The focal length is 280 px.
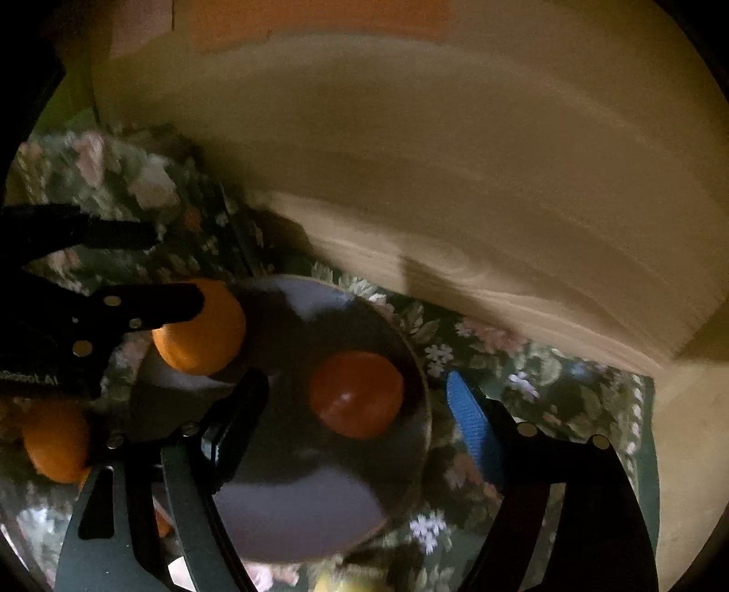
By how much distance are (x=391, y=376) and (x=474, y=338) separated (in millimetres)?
106

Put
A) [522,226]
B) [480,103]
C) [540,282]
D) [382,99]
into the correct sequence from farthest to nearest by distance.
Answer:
[540,282], [522,226], [382,99], [480,103]

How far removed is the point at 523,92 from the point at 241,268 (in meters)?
0.247

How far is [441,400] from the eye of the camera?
0.186m

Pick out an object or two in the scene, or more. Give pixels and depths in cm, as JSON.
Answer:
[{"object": "orange", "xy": [201, 328], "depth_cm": 14.5}, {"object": "plate", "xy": [296, 501], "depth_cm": 12.8}, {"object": "red round fruit", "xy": [356, 394], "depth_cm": 13.5}]

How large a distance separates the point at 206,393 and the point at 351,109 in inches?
8.33

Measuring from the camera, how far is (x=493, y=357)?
0.663ft

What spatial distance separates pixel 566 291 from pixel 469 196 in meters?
0.108

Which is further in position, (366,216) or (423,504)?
(366,216)

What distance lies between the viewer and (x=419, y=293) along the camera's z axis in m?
0.240

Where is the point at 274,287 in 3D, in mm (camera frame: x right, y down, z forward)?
(-63, -11, 209)

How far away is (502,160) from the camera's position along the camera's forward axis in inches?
5.46

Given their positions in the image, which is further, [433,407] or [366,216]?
[366,216]

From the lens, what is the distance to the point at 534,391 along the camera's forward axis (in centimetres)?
18.1

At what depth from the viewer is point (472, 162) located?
0.489ft

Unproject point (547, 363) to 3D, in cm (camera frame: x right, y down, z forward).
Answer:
(16.4, 5.3, 19.8)

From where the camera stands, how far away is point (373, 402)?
13.5cm

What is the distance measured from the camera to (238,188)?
242mm
